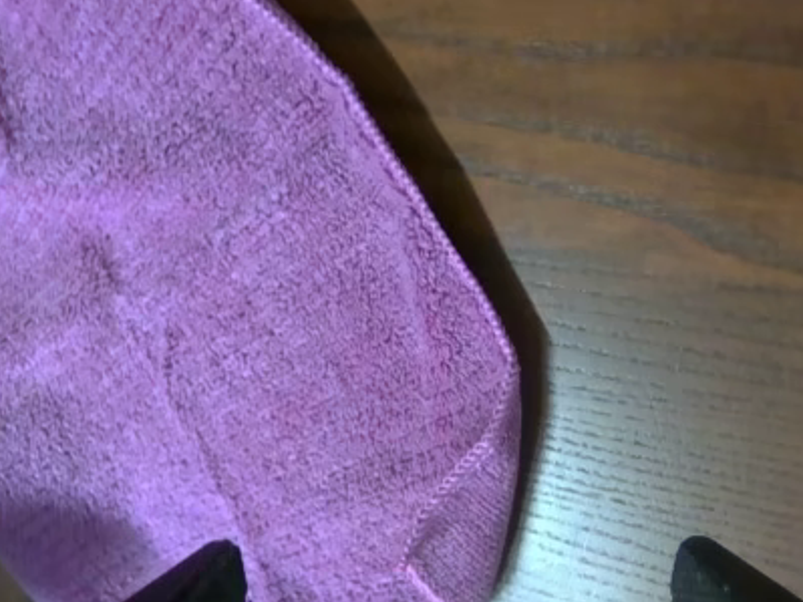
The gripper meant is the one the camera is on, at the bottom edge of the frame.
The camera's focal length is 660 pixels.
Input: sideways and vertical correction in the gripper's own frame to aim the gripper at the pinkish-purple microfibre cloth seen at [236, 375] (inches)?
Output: 3.2 inches to the left, then 1.5 inches down
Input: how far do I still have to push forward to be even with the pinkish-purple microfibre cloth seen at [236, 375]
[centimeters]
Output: roughly 14.4 centimeters
